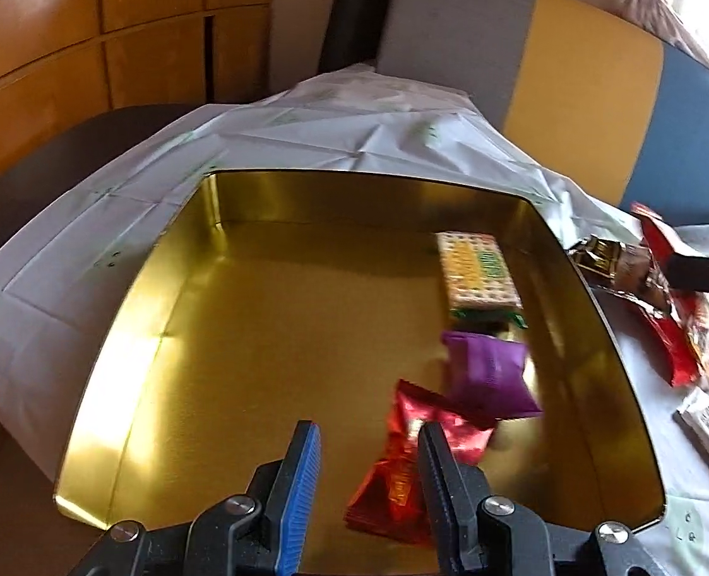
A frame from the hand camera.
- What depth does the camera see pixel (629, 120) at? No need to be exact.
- Approx. 763 mm
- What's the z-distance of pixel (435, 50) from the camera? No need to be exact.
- Approx. 876 mm
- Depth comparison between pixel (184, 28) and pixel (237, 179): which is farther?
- Pixel (184, 28)
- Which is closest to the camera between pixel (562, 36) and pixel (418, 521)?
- Pixel (418, 521)
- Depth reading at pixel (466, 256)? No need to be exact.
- Approx. 276 mm
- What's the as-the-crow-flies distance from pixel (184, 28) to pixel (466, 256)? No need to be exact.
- Approx. 1046 mm
